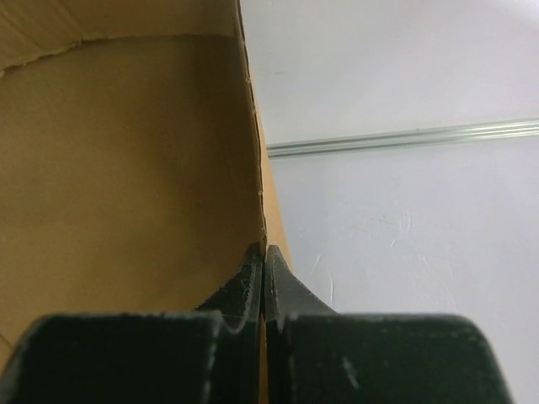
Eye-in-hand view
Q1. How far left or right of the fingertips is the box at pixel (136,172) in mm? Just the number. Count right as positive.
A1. -71

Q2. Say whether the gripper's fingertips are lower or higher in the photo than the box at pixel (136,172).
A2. lower

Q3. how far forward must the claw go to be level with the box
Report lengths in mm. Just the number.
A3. 51

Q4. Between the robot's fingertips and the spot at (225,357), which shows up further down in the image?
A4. the spot at (225,357)

